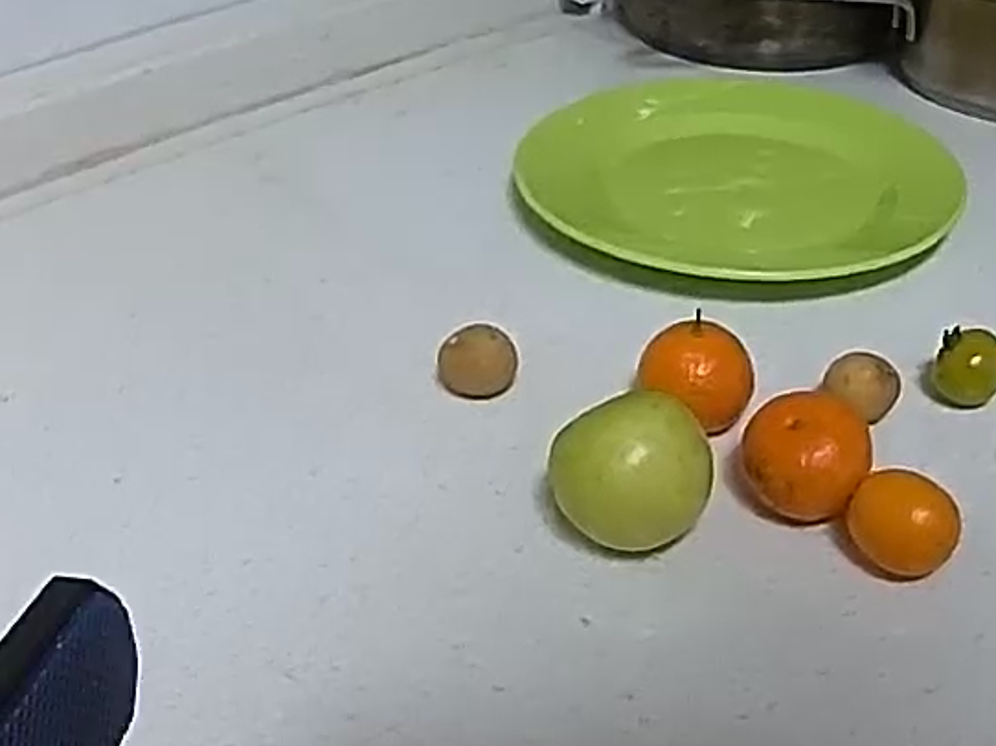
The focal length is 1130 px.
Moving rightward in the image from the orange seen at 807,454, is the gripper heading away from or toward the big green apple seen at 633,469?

away from

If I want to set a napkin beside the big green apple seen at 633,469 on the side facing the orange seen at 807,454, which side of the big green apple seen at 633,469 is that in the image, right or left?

right

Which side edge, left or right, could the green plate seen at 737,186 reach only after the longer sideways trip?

left

